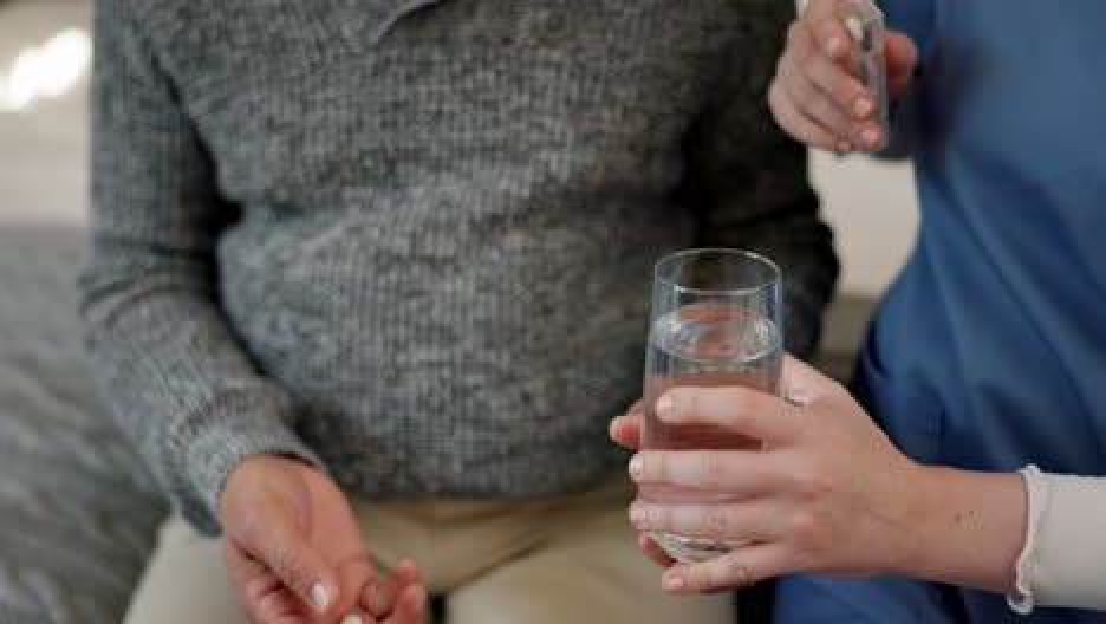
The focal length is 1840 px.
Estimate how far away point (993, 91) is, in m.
0.968
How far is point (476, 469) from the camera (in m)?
1.111
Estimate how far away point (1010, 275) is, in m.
0.959
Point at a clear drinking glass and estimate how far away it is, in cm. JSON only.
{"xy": [707, 353], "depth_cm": 85.6}
